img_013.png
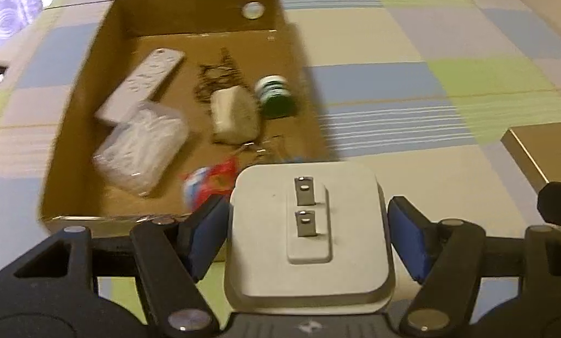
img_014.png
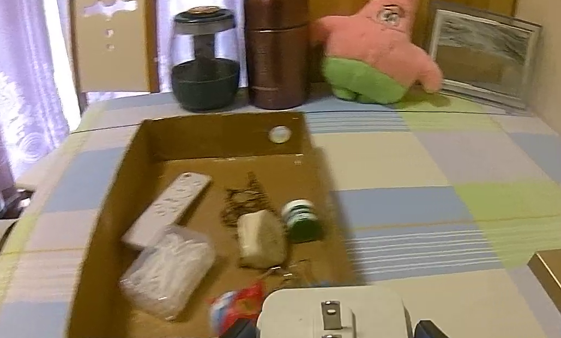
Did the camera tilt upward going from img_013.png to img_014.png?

yes

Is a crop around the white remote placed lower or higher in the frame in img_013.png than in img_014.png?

higher

